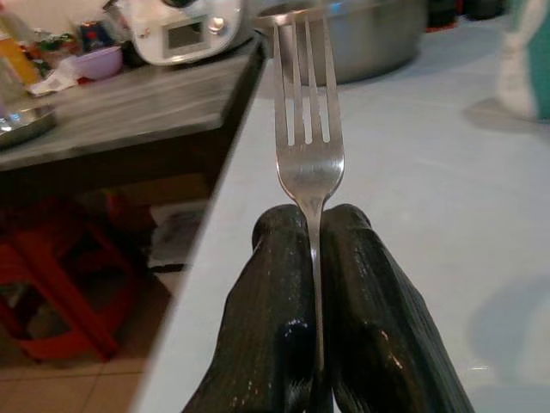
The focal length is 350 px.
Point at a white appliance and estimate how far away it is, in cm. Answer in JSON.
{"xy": [174, 32], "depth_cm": 81.9}
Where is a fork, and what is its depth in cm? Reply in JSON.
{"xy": [310, 168], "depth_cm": 11.5}
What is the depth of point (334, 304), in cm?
6.8
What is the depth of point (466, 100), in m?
0.35
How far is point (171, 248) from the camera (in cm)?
102.2
